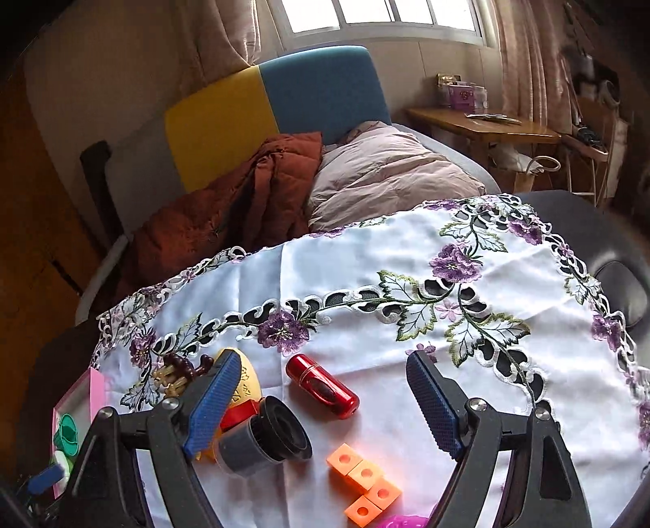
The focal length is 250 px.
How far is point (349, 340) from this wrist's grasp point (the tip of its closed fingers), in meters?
0.110

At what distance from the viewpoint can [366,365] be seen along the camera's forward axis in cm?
21.3

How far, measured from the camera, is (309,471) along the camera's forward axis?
0.516 feet

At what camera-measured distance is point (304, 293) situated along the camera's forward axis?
28.8 cm

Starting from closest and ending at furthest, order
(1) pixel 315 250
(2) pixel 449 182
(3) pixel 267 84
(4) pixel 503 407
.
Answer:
(4) pixel 503 407 < (1) pixel 315 250 < (2) pixel 449 182 < (3) pixel 267 84

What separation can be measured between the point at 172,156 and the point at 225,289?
2.256ft

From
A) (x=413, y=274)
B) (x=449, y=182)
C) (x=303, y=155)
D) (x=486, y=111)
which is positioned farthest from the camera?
(x=486, y=111)

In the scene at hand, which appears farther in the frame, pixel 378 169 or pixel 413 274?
pixel 378 169

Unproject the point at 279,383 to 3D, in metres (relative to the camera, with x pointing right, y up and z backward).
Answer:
(-0.041, -0.093, -0.219)

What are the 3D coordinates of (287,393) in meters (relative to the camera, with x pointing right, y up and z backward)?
(-0.033, -0.099, -0.210)

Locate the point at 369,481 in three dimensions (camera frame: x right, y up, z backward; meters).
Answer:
(0.031, -0.134, -0.129)

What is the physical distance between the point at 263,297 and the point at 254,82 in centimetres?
73.9

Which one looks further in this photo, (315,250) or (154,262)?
(154,262)

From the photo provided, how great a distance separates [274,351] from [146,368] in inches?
7.61

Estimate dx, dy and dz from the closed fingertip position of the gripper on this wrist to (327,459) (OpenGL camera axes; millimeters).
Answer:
(2, -88, -17)

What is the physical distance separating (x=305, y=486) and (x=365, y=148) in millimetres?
597

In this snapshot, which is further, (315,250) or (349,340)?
(315,250)

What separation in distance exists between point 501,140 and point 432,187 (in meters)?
0.451

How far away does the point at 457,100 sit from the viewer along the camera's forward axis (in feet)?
2.451

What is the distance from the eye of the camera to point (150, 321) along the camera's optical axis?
326mm

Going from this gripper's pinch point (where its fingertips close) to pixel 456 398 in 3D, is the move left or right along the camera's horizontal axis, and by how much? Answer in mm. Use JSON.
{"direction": "right", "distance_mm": 48}

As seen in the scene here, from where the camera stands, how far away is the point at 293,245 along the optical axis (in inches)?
13.90

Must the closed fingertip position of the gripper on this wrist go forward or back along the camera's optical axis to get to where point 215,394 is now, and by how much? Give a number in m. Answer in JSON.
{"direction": "back", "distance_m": 0.045}

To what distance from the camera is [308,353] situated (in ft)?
0.769

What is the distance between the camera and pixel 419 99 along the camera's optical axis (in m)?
0.864

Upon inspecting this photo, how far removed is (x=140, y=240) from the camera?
0.621 meters

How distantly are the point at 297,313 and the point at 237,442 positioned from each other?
0.154m
